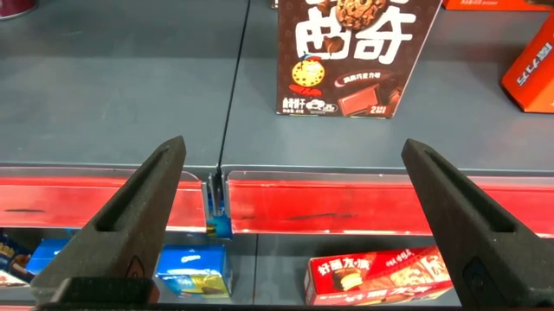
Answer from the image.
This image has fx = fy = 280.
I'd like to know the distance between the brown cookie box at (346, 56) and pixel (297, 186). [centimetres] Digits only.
10.5
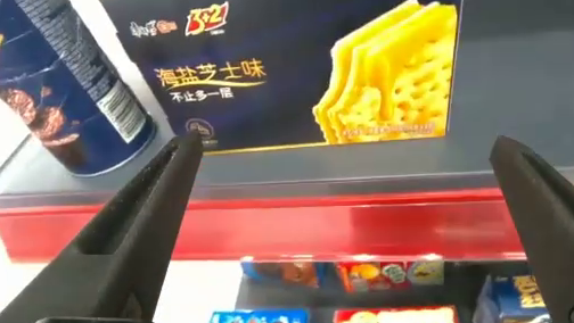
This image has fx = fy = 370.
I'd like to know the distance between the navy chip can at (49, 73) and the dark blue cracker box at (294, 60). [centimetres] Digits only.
13.3
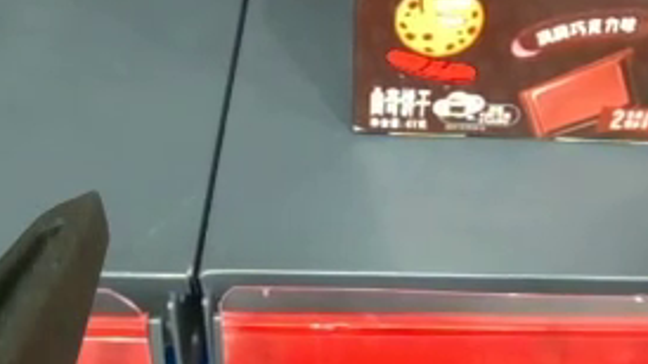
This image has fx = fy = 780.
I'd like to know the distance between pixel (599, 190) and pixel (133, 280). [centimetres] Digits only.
14.1
